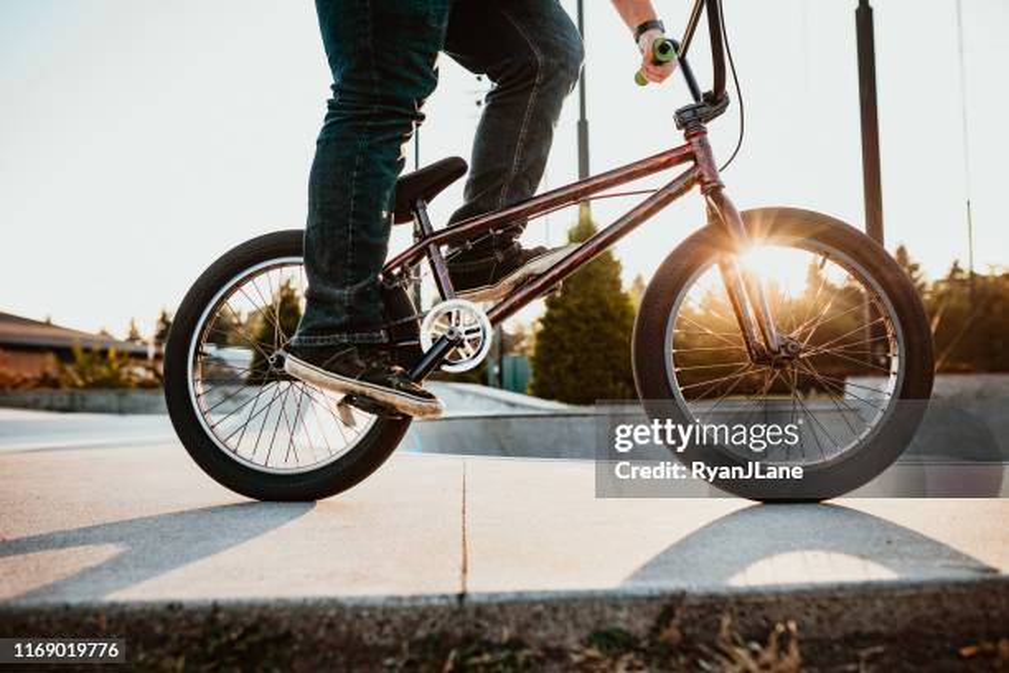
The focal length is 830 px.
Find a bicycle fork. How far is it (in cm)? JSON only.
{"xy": [747, 289], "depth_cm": 142.7}
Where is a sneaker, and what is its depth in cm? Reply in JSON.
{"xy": [361, 376], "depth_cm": 129.6}
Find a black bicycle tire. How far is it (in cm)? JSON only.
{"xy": [868, 261], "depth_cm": 140.4}
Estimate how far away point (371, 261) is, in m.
1.33
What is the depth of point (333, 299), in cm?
131.4
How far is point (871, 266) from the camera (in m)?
1.40
